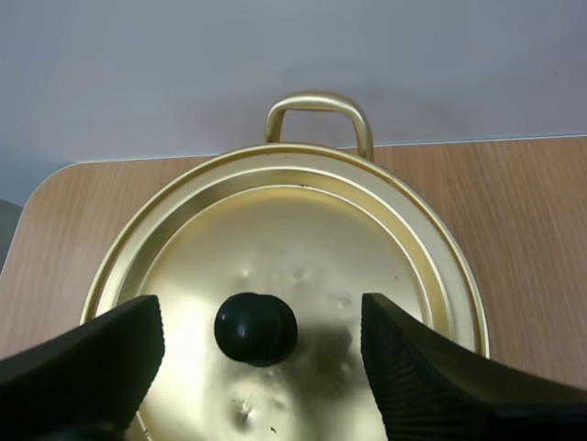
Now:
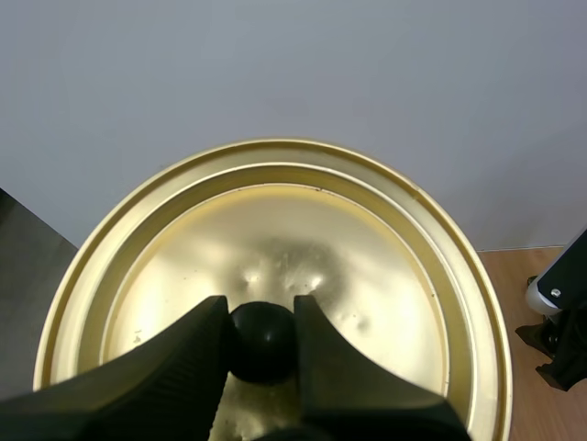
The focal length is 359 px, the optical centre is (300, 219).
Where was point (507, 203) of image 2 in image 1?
out of view
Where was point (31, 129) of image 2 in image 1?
out of view
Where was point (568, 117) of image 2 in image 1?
out of view
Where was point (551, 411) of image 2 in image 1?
out of view
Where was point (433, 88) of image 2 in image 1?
out of view
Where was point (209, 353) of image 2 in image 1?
on the gripper
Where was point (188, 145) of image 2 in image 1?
out of view
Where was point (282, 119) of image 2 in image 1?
out of view
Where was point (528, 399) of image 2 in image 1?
out of view
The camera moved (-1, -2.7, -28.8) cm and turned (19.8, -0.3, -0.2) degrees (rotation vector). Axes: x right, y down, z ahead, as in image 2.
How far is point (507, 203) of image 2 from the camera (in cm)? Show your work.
Match in image 1: out of view, so can't triangulate
Estimated depth ≈ 42.7 cm
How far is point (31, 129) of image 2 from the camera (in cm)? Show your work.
Match in image 1: out of view, so can't triangulate
Estimated depth ≈ 35.9 cm
